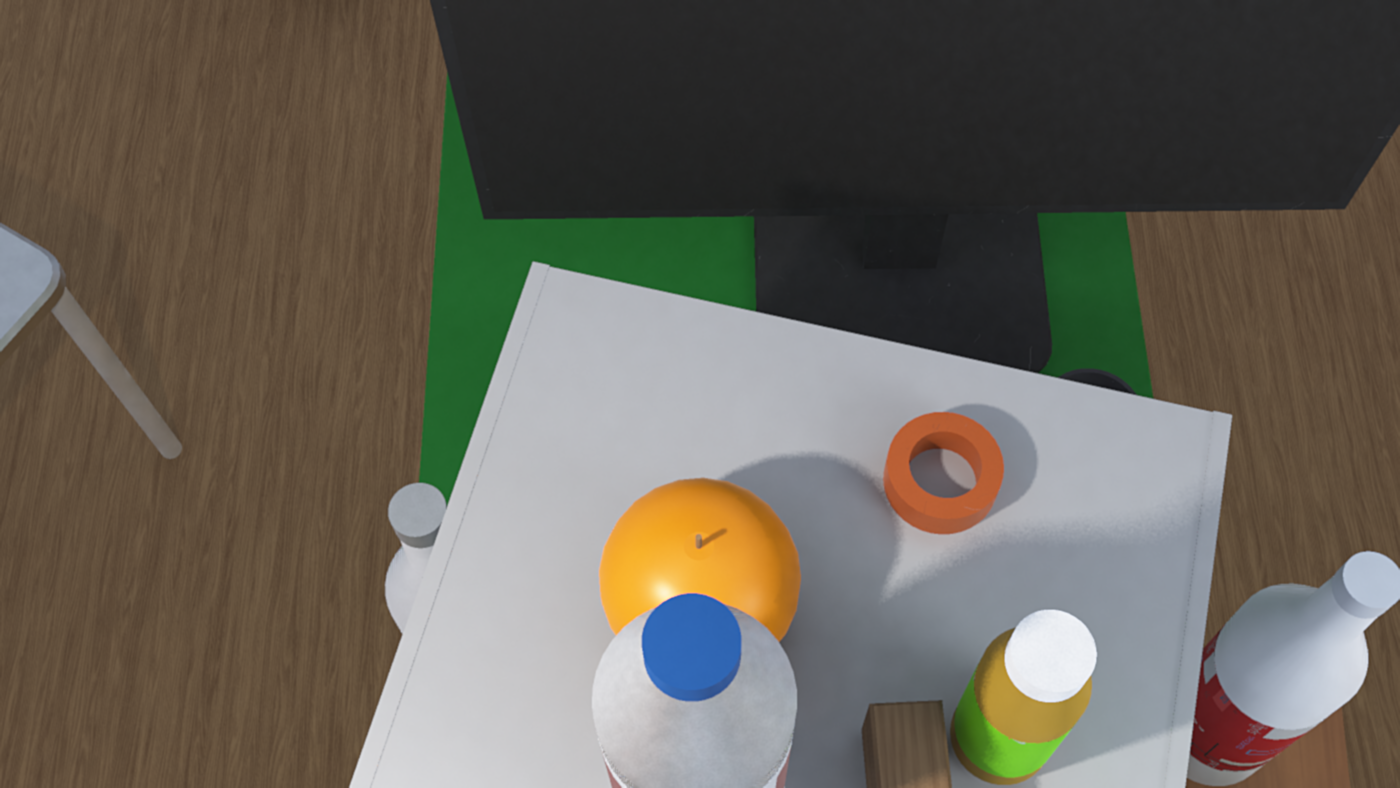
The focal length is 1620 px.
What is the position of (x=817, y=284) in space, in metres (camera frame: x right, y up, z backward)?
(0.089, 0.083, -1.229)

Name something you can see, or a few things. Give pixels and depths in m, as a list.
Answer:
- monitor (917, 133): 1.057 m
- bottle (1024, 697): 0.581 m

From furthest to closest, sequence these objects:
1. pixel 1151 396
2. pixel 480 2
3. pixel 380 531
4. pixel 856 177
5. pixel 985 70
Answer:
pixel 380 531 → pixel 1151 396 → pixel 856 177 → pixel 985 70 → pixel 480 2

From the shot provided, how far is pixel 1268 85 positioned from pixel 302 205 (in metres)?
1.62

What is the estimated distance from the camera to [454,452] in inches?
46.54

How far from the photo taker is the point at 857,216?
1.25 m

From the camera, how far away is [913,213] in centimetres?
114.5

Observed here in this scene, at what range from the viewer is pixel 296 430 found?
2177 millimetres

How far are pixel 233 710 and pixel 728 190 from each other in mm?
1201

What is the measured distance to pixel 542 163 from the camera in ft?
3.56

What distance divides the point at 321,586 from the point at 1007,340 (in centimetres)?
116.5

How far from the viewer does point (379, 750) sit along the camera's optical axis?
67.8 cm

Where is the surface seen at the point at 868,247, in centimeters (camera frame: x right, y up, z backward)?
(12.5, 10.9, -120.5)

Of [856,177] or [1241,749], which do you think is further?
[856,177]

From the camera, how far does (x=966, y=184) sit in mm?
1112

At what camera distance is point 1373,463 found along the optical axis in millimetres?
2138

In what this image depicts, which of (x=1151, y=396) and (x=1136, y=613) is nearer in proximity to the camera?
(x=1136, y=613)

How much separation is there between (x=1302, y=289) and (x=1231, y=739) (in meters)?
1.42
